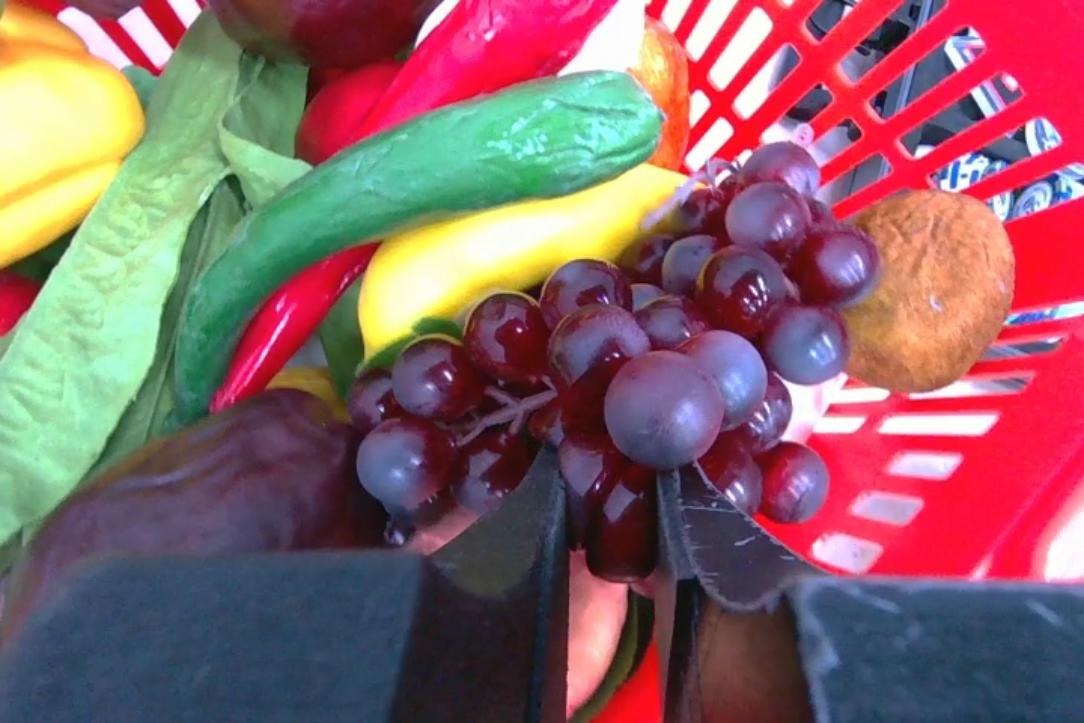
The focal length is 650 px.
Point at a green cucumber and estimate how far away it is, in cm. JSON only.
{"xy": [535, 142], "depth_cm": 14.9}
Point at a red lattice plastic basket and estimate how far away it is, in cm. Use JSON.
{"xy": [995, 475], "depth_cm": 14.3}
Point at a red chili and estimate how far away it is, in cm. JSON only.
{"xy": [291, 312], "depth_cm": 17.9}
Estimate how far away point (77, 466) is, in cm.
16.5
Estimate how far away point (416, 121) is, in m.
0.150
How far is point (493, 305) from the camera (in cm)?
14.6
